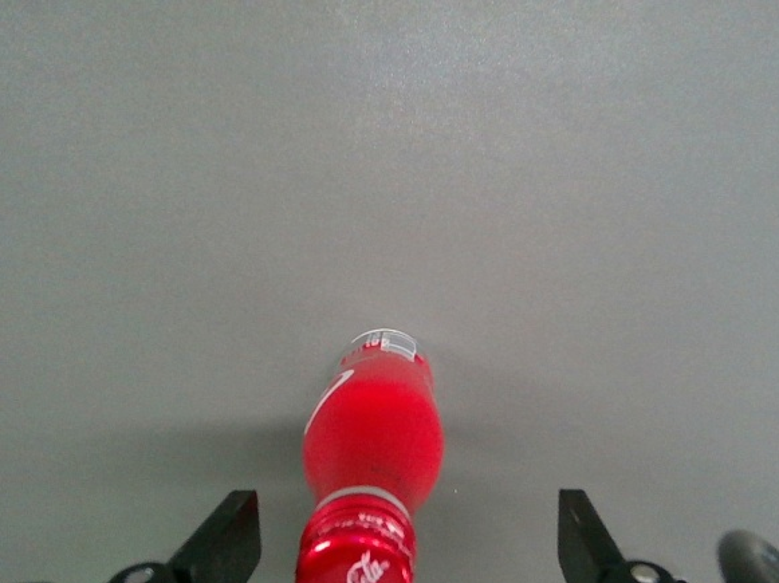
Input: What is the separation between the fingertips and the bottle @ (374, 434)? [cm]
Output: 2.3 cm
